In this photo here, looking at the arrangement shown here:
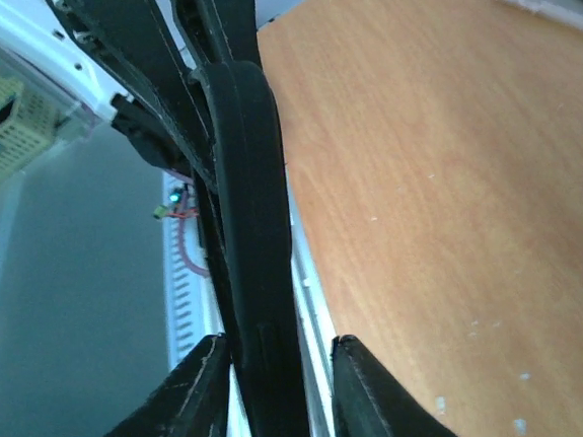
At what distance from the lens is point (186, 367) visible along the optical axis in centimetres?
7.1

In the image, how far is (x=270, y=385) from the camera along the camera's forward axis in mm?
77

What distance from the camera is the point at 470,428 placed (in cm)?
25.5

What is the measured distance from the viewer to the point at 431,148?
36.0 centimetres

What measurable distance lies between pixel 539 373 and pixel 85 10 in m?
0.297

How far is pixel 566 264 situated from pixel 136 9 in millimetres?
298

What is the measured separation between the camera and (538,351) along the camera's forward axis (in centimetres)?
25.7

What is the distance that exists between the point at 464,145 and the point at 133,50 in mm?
319

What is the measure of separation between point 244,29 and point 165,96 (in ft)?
0.085

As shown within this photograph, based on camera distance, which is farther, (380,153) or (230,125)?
(380,153)

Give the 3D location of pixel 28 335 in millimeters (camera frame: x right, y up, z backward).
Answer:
(-344, -153, -508)

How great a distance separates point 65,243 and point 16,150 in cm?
29.1

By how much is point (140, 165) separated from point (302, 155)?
0.262m

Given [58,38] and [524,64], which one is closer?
[58,38]

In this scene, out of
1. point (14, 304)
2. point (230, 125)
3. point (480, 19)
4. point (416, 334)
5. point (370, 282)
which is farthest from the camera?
point (14, 304)

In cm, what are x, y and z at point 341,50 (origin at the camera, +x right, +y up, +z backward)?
(6.0, 20.3, -47.9)

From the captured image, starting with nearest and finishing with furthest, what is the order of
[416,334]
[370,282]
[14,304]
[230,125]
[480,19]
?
[230,125]
[416,334]
[370,282]
[480,19]
[14,304]

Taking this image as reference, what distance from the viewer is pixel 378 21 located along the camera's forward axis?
1.544 ft

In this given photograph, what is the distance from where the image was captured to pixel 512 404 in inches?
9.90

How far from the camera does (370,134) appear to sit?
400 millimetres

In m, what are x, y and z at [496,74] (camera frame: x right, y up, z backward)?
(0.186, 0.131, -0.364)

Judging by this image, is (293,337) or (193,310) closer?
(293,337)

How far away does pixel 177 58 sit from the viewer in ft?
0.301
